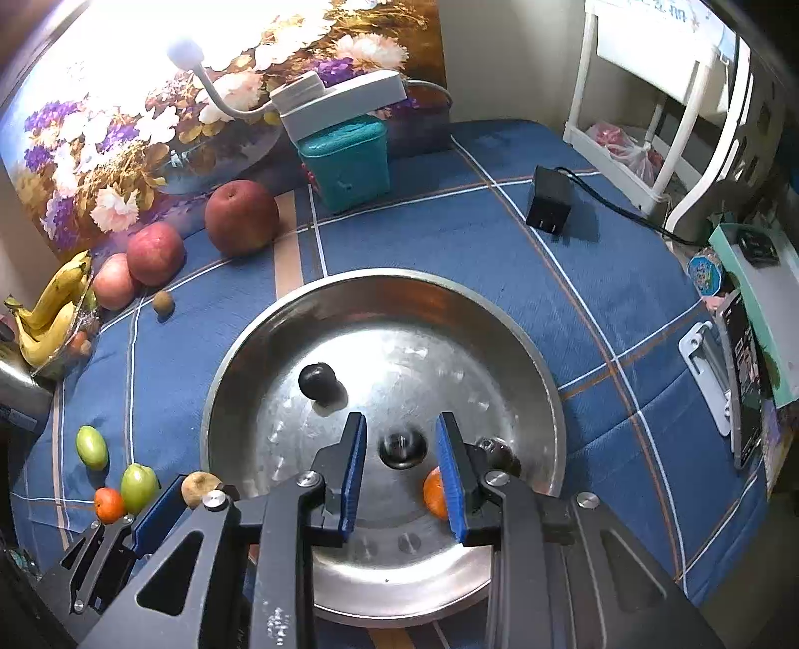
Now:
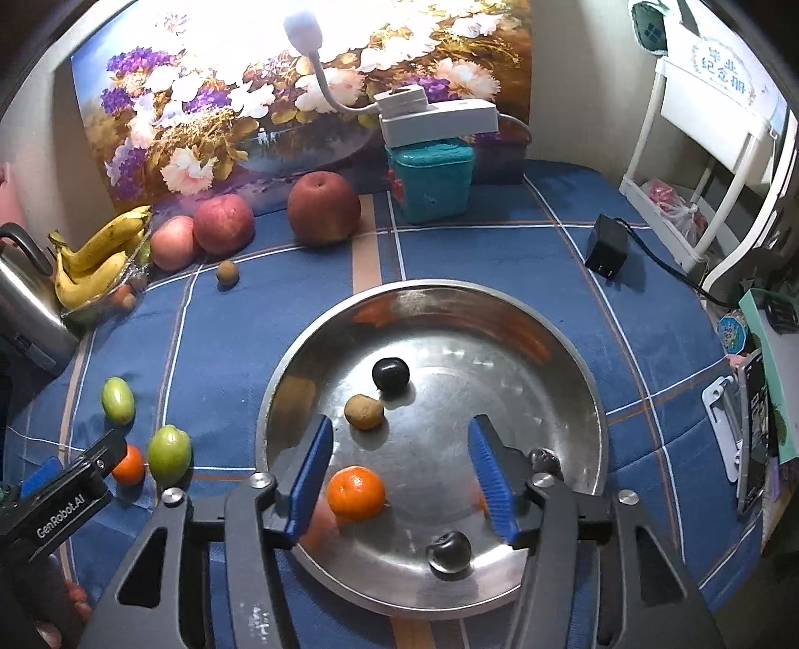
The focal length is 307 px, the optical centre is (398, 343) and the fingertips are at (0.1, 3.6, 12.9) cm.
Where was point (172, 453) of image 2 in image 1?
[140, 490]
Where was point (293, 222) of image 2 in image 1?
[213, 238]
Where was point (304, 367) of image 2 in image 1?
[236, 386]
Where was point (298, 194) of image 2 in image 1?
[211, 211]
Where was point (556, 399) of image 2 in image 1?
[502, 380]
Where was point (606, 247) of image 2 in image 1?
[546, 201]
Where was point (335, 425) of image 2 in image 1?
[275, 440]
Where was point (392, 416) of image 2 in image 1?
[328, 422]
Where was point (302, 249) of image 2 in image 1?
[229, 263]
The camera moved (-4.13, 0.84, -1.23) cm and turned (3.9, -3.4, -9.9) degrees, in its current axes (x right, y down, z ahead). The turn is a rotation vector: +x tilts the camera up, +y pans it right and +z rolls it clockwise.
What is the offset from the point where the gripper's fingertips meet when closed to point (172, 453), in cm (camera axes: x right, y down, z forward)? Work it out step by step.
In image 1: (140, 490)
Lens distortion: too large to triangulate
Depth: about 17.2 cm
Right of the camera: about -16.9 cm
Down from the camera: about 8.2 cm
Offset = (right, down, depth) - fingertips = (-16.9, 8.2, 17.2) - (0.1, 3.6, 12.9) = (-17.0, 4.6, 4.3) cm
Would the fingertips close on that exact spot? no
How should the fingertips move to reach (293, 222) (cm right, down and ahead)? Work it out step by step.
In image 1: (213, 238)
Lens distortion: too large to triangulate
Depth: about 27.4 cm
Right of the camera: about -10.4 cm
Down from the camera: about -11.9 cm
Offset = (right, down, depth) - fingertips = (-10.4, -11.9, 27.4) - (0.1, 3.6, 12.9) = (-10.5, -15.5, 14.5) cm
Would the fingertips close on that exact spot? no
